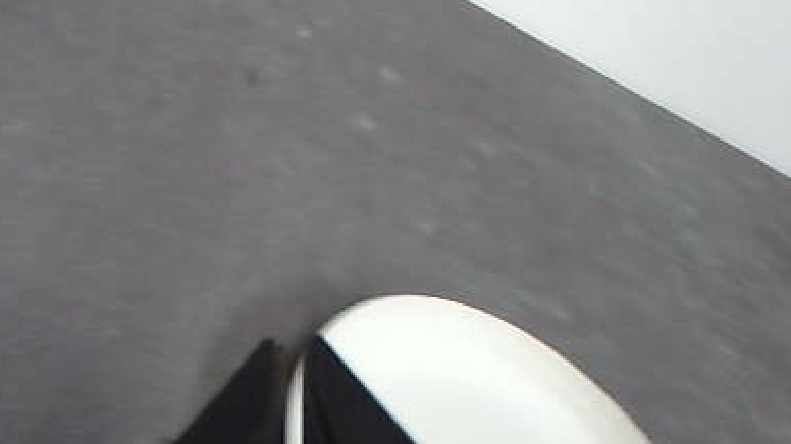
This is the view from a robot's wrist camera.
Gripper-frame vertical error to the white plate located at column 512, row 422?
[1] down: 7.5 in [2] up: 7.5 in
[1]
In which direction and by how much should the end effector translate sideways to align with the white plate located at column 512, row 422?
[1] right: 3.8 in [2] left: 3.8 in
[1]
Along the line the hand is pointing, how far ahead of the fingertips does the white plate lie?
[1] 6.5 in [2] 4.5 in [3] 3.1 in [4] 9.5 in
[4]
